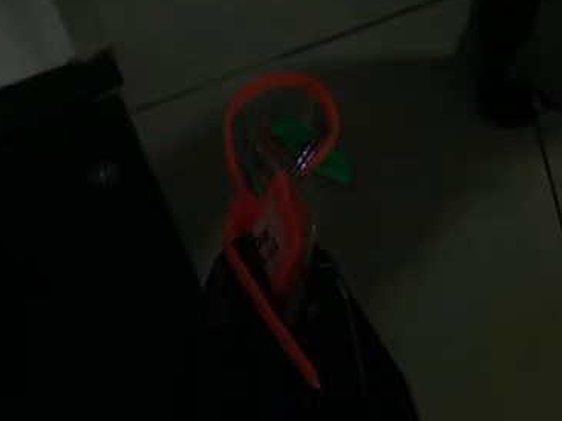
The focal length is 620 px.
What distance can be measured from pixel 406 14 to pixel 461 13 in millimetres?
50

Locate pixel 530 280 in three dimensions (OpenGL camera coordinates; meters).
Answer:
(0.262, -0.073, -0.676)

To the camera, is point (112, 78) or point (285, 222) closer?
point (285, 222)

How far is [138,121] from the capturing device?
2.233 ft

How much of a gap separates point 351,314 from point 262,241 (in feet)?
0.051

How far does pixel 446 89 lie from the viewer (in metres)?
0.612

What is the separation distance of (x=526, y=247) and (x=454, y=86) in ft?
0.615

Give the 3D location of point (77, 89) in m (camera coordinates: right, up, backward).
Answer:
(-0.197, 0.117, -0.571)

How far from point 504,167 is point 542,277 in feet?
0.429

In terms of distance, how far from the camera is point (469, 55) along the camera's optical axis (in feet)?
1.964

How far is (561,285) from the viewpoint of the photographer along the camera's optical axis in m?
0.672

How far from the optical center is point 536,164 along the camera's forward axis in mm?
625

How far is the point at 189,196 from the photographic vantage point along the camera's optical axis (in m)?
0.707

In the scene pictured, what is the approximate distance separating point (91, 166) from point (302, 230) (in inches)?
21.21

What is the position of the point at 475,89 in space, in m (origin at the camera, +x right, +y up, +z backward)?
(0.189, 0.119, -0.611)

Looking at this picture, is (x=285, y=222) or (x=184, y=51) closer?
(x=285, y=222)

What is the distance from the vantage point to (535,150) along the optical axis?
620 millimetres

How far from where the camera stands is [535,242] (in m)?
0.658

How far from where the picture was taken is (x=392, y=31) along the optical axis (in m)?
0.599

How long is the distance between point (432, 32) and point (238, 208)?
55.4 centimetres

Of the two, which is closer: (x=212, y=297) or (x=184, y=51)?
(x=212, y=297)
